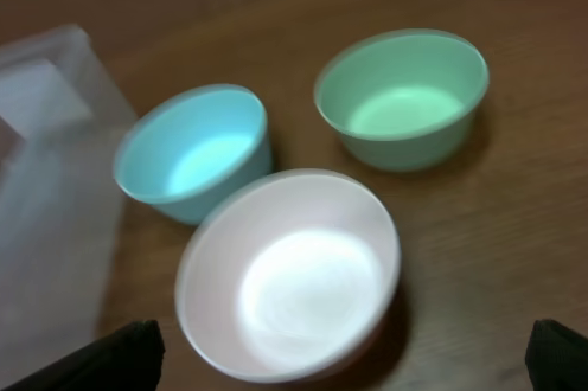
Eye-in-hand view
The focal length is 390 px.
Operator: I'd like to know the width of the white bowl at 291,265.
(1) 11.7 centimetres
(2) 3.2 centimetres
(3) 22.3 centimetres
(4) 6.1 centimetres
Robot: 1
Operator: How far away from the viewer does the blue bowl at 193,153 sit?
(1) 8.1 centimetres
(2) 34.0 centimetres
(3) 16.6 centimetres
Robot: 2
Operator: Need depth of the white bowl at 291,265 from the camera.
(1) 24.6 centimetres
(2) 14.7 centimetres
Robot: 1
